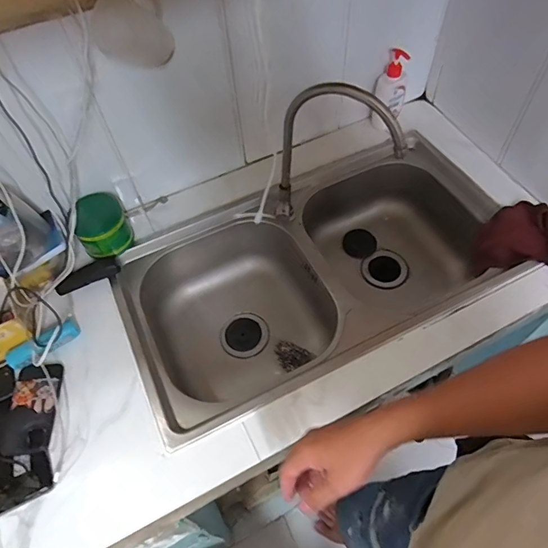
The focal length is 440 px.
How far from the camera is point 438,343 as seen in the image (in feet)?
2.423

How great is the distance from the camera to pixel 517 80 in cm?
86.4

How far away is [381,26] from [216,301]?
0.653 meters

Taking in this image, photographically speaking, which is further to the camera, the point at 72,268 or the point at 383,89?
the point at 383,89

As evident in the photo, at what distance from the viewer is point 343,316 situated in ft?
2.606

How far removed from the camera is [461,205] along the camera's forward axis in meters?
0.910

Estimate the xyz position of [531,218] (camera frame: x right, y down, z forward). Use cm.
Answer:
(46.3, -9.9, 78.6)

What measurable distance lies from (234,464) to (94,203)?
0.521 metres

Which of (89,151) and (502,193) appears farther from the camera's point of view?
(502,193)

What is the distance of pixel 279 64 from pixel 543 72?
489 millimetres

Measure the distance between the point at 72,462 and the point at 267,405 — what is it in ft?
1.010

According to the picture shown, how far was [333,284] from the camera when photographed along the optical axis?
0.829 metres

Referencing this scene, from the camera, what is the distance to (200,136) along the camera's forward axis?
0.863 meters

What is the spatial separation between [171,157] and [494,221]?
646 mm

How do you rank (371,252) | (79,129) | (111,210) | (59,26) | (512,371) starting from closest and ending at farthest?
(512,371)
(59,26)
(79,129)
(111,210)
(371,252)

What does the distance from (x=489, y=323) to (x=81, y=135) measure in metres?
0.769

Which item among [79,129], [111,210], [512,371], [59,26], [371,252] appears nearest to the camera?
[512,371]

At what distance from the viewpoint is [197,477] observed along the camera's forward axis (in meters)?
0.659

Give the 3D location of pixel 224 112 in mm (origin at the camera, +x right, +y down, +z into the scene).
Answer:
(-95, -313, 850)

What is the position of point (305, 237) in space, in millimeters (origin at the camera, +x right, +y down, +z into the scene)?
(63, -73, 884)

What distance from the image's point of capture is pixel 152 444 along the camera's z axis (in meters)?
0.683

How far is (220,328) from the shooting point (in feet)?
3.185

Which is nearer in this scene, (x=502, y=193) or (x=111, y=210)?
(x=111, y=210)
